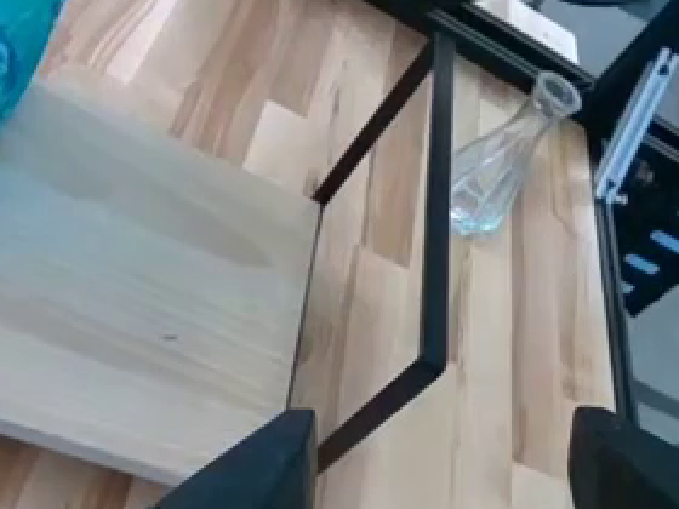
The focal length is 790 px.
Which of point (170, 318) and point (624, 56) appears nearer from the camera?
point (170, 318)

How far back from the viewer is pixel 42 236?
0.381 meters

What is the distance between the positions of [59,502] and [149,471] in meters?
0.049

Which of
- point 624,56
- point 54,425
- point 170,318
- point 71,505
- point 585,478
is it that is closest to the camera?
point 585,478

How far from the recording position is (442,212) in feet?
0.997

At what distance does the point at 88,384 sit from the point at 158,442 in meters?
0.040

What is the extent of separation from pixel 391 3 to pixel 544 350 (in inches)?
14.54

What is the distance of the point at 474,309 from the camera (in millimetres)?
565

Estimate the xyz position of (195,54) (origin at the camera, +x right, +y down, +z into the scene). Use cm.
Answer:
(-10.4, -14.5, 59.0)

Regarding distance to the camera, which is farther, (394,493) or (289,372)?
(394,493)

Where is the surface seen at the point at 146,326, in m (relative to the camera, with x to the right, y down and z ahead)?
(-0.091, 0.035, 0.378)

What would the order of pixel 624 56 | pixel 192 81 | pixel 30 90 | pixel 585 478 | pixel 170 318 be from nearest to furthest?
pixel 585 478, pixel 170 318, pixel 30 90, pixel 192 81, pixel 624 56

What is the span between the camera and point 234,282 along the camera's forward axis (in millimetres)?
418

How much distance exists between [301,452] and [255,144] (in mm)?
483

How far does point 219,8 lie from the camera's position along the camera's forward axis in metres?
0.638

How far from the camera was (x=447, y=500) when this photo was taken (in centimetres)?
45.1

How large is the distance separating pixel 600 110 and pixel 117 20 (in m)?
0.477

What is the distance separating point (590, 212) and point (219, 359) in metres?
0.453

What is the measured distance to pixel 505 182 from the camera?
59.4 cm

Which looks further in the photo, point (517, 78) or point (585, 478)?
point (517, 78)

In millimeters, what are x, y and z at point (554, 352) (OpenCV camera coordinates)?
(161, 74, 576)

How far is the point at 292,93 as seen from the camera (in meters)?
0.615

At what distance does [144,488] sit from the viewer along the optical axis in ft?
1.228
